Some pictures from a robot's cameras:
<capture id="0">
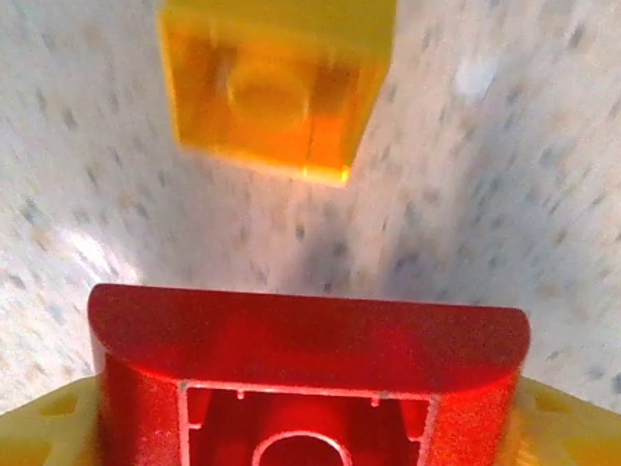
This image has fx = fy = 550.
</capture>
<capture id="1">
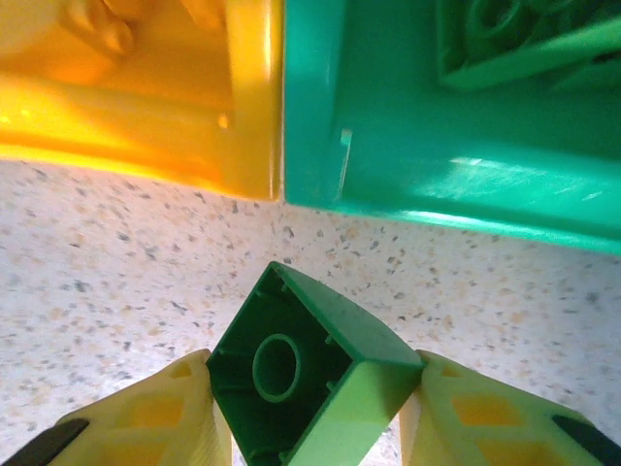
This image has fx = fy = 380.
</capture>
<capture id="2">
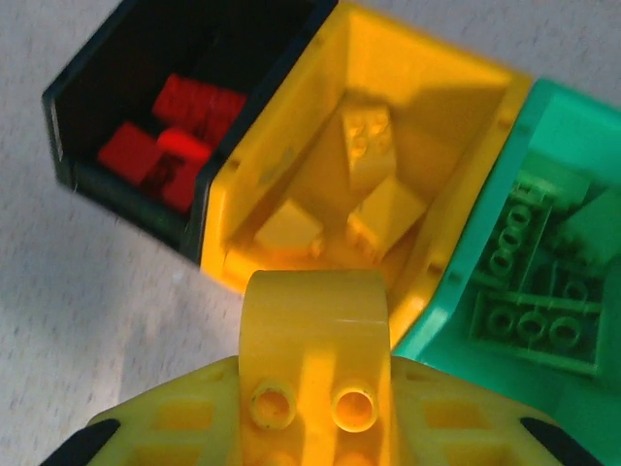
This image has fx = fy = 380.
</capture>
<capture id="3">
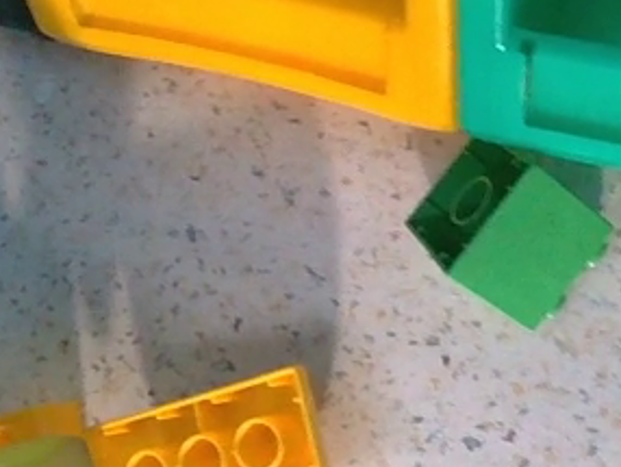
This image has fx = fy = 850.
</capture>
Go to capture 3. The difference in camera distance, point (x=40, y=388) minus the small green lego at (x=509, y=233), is 8 cm.
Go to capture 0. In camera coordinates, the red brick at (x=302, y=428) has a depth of 7 cm.
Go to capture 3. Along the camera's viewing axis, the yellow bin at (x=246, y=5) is 20 cm out.
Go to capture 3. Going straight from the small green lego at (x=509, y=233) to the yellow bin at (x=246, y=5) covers 8 cm.
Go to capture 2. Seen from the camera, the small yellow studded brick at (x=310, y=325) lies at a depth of 8 cm.
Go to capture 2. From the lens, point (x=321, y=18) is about 22 cm away.
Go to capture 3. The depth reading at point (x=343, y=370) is 23 cm.
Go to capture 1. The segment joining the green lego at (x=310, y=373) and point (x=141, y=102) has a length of 8 cm.
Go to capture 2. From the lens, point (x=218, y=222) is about 21 cm away.
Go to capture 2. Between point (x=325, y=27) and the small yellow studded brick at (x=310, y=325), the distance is 20 cm.
